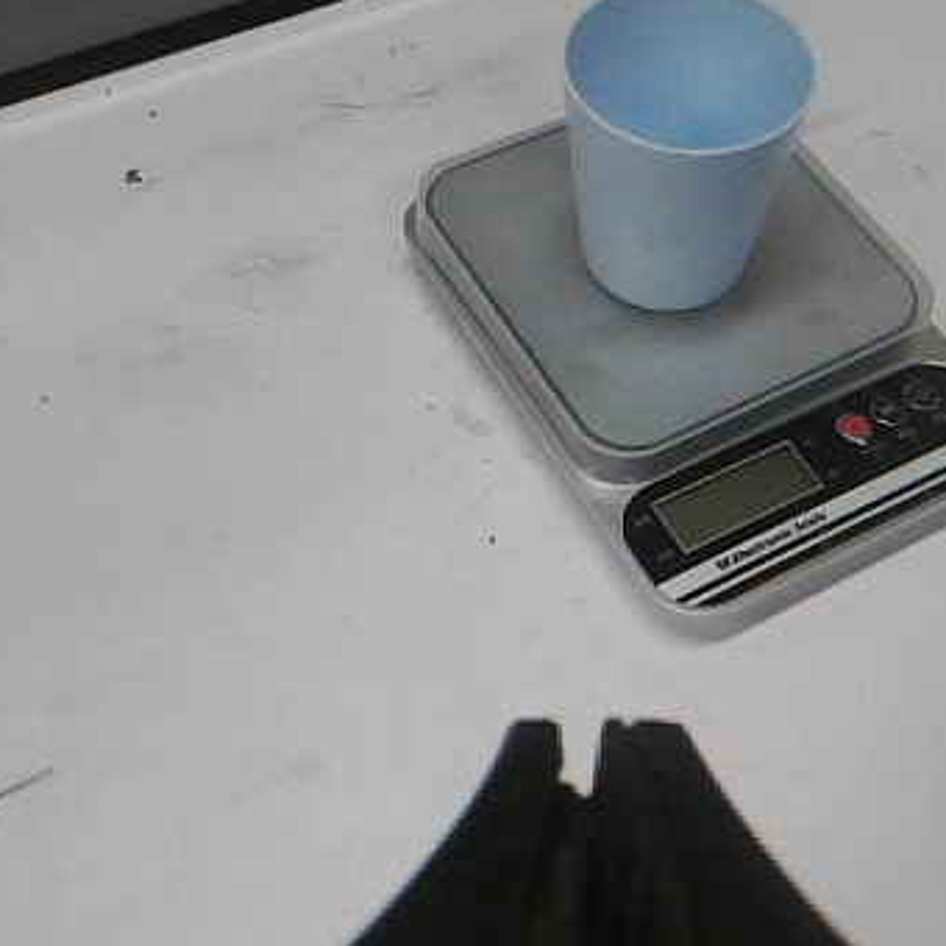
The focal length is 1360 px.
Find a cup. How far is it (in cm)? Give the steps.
Position in the image: (685, 70)
Opposite edges: (571, 146), (791, 146)
Span in pixels = 791 - 571 = 220 px
Actual span ≈ 6.5 cm
Depth = focal length * actual span / span in pixels = 1360 * 6.5 / 220 = 40.2 cm
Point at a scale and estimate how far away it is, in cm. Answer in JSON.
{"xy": [766, 438], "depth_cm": 45.3}
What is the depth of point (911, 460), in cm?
45.4
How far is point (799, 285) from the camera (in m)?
0.472
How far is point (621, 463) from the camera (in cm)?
43.2
